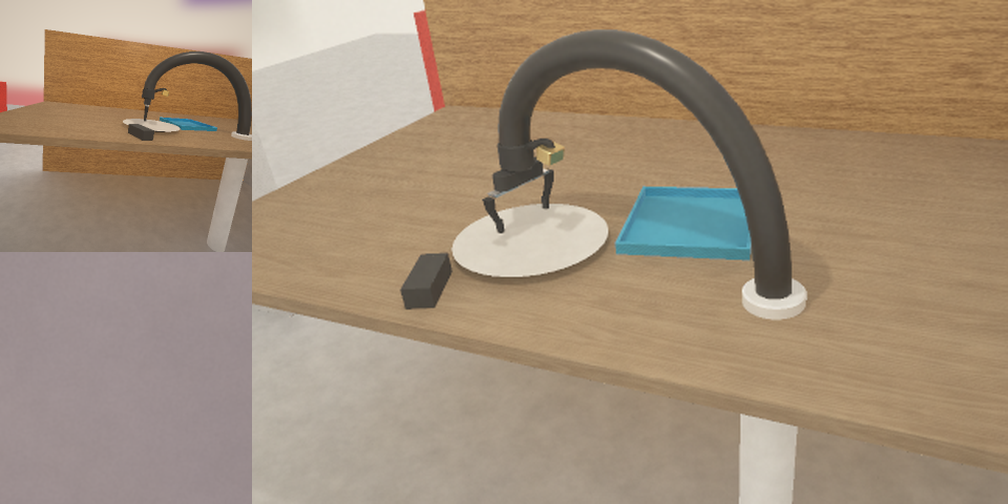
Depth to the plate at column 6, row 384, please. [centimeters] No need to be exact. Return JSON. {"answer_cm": 15}
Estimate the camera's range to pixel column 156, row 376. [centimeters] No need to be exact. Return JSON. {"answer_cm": 16}
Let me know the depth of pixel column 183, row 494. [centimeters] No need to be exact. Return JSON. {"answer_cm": 17}
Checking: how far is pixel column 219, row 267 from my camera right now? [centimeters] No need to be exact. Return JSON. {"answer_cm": 16}
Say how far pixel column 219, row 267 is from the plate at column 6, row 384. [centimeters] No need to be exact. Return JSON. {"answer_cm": 5}
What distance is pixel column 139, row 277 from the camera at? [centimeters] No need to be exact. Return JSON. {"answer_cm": 15}
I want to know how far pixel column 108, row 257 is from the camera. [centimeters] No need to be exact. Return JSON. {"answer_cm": 15}
